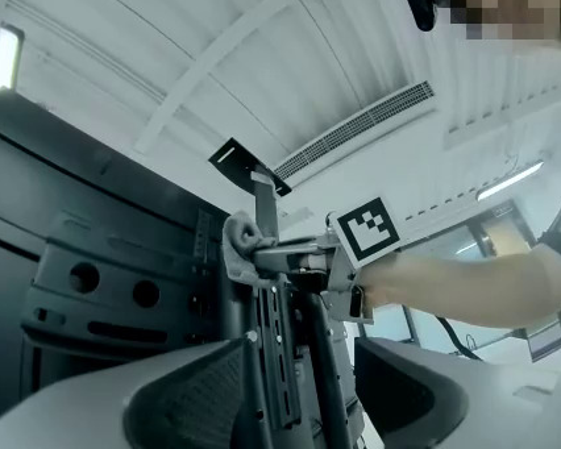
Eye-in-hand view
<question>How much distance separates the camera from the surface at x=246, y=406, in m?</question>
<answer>Roughly 0.164 m.</answer>
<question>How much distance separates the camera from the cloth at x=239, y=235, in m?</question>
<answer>Roughly 0.264 m.</answer>
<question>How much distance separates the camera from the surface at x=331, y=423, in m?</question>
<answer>Roughly 0.253 m.</answer>
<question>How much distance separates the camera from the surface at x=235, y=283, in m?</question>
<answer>Roughly 0.248 m.</answer>
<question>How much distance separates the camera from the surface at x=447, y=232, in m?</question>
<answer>Roughly 3.091 m.</answer>
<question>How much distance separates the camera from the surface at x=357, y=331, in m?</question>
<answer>Roughly 3.304 m.</answer>
